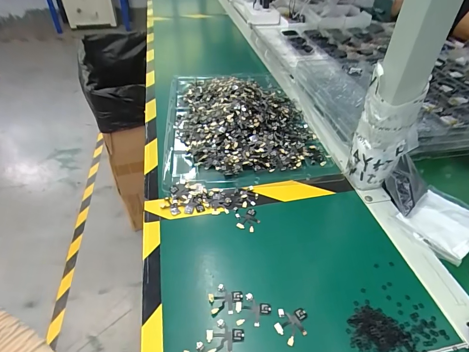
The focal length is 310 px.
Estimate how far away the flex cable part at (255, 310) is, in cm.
31.1
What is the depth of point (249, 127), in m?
0.547
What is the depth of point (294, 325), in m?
0.298
